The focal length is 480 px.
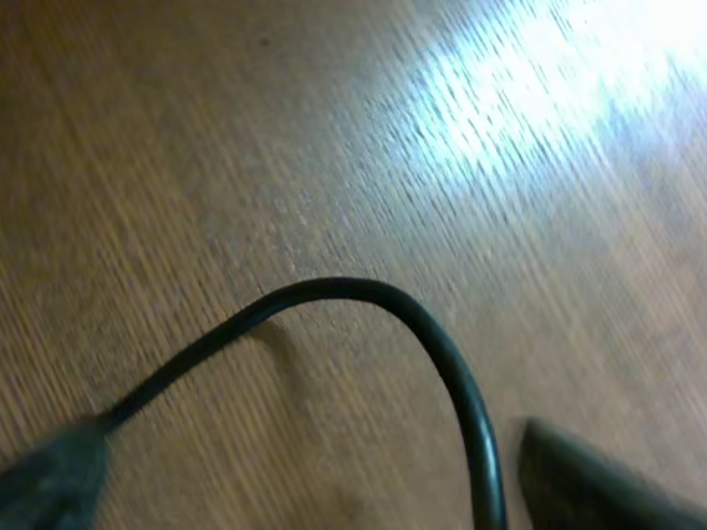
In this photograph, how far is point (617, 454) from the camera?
15.9 cm

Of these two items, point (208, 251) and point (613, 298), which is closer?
point (208, 251)

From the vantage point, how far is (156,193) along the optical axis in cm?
13.9

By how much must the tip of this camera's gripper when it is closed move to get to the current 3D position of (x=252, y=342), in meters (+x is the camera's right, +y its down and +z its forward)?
(-0.022, -0.012, 0.046)

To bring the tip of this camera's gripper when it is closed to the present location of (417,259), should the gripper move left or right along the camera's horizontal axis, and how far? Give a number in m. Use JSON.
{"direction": "right", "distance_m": 0.028}

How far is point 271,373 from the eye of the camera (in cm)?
14.1

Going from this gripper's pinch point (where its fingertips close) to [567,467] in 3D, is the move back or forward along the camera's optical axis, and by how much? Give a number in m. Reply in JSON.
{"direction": "back", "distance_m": 0.021}

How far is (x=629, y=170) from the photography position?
17.1cm

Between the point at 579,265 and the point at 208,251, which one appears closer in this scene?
the point at 208,251

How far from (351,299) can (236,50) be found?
86 millimetres

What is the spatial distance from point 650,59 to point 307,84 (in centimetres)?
12.3

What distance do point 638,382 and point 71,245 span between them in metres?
0.183

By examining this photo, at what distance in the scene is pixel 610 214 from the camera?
0.550 feet

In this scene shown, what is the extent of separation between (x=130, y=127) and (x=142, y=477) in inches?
4.05

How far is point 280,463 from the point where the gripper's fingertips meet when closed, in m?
0.052

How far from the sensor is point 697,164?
0.176m

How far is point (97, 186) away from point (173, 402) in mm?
68

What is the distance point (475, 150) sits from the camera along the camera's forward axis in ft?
0.527

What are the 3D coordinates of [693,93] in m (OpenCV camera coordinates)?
(0.120, -0.061, 0.179)

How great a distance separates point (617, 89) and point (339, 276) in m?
0.119

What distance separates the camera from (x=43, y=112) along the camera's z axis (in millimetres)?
134

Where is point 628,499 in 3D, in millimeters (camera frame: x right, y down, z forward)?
(35, 31, 65)

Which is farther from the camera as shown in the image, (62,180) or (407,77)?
(407,77)

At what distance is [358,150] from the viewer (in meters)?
0.153

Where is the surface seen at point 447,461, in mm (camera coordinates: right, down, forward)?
(28, 60, 148)
